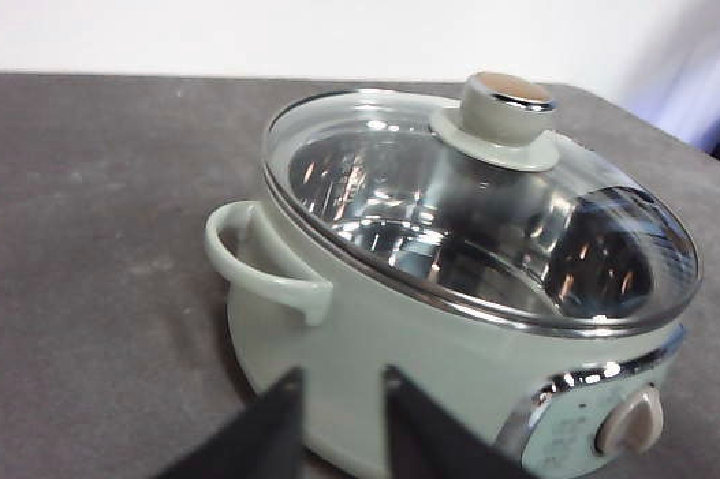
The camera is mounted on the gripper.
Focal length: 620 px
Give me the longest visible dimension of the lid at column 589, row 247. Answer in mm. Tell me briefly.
Roughly 235 millimetres.

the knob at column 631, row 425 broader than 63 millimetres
No

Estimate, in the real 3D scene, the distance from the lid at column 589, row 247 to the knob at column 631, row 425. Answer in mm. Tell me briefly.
Just about 139 millimetres.

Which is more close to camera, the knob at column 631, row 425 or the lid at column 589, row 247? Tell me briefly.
Looks like the knob.

